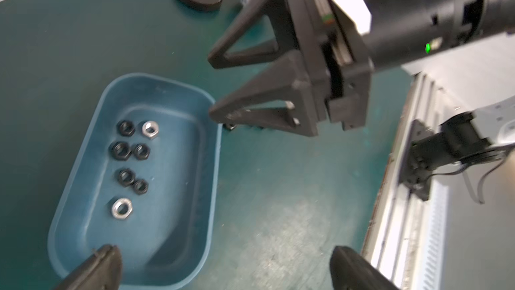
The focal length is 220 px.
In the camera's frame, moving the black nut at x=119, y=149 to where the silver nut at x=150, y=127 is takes 3.5cm right, 3.1cm up and 2.8cm forward.
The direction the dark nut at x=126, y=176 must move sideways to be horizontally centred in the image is right.
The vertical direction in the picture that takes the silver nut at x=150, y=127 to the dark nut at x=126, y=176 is down.
